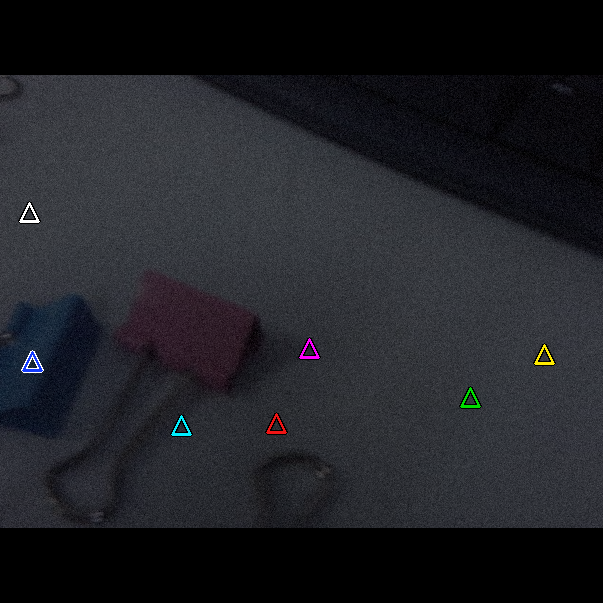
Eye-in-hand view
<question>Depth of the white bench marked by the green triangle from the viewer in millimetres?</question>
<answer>130 millimetres</answer>
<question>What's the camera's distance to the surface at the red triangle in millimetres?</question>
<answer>126 millimetres</answer>
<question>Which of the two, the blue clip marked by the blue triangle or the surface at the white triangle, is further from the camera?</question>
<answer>the surface at the white triangle</answer>
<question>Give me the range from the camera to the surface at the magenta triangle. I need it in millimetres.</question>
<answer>137 millimetres</answer>
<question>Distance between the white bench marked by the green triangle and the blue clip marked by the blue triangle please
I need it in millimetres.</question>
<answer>85 millimetres</answer>
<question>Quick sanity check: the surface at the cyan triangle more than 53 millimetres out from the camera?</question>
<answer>yes</answer>
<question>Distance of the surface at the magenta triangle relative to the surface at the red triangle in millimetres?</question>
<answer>19 millimetres</answer>
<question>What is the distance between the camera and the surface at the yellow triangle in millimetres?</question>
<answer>137 millimetres</answer>
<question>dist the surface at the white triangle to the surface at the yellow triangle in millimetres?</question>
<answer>122 millimetres</answer>
